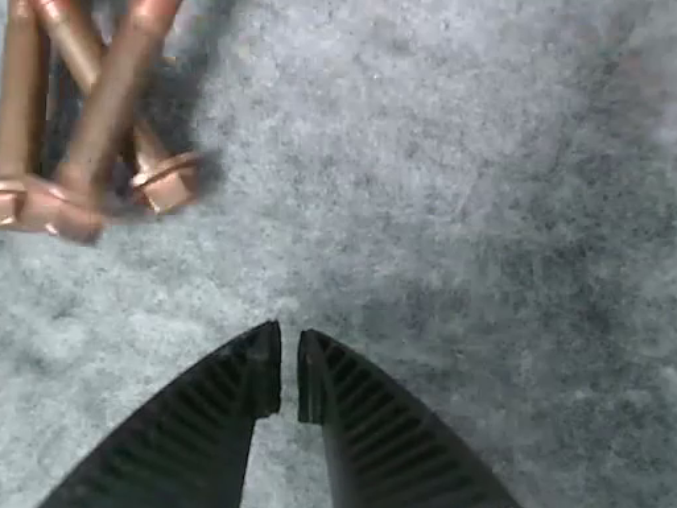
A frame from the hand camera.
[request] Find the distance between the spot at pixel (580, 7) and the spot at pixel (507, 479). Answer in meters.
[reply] 0.116 m
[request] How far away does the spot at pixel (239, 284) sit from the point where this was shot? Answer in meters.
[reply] 0.142 m
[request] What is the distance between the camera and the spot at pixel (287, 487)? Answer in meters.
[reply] 0.137 m
